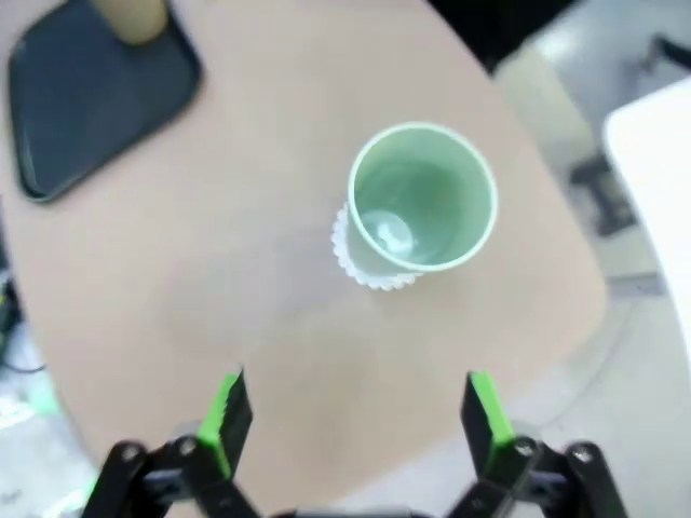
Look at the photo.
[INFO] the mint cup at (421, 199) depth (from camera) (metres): 0.317
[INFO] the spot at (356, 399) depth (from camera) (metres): 0.358
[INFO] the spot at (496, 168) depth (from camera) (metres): 0.390
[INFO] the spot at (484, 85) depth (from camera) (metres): 0.402
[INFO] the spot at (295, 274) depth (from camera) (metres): 0.364
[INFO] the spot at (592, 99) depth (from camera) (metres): 1.407
